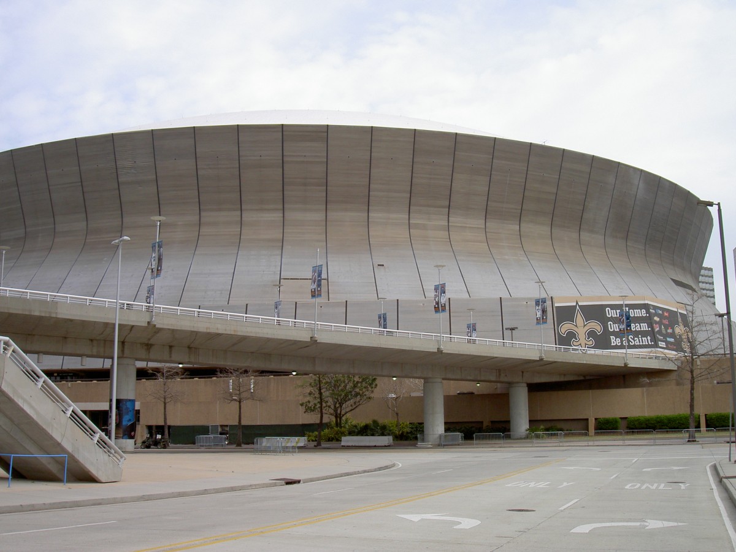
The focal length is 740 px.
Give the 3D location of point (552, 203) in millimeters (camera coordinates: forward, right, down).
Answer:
(70375, 17650, -6879)

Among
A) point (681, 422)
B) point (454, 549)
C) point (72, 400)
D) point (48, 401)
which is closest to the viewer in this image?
point (454, 549)

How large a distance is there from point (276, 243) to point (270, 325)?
2617cm

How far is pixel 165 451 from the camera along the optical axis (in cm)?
4772

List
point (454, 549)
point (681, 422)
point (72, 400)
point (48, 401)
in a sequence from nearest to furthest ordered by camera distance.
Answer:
point (454, 549), point (48, 401), point (681, 422), point (72, 400)

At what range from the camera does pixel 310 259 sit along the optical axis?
6356 cm

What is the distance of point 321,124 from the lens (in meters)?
64.3

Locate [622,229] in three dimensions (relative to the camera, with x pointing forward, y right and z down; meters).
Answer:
(75.56, 26.05, -4.75)

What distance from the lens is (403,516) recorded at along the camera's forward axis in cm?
1196

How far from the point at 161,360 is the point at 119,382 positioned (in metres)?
3.02

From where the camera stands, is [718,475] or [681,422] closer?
[718,475]

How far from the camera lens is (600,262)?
237ft

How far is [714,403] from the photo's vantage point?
170ft

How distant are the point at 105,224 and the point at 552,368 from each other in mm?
40923

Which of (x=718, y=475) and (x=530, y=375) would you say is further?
(x=530, y=375)

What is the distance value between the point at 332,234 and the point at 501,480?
4701 centimetres

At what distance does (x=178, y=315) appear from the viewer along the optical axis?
3641cm

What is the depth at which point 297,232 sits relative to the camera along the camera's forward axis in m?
65.0

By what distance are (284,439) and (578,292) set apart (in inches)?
1385

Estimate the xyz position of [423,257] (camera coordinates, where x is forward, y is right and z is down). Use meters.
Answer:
(64.88, 4.88, -1.65)

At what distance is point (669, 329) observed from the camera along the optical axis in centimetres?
6531

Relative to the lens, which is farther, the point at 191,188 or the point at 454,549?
the point at 191,188

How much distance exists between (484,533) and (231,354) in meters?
33.2
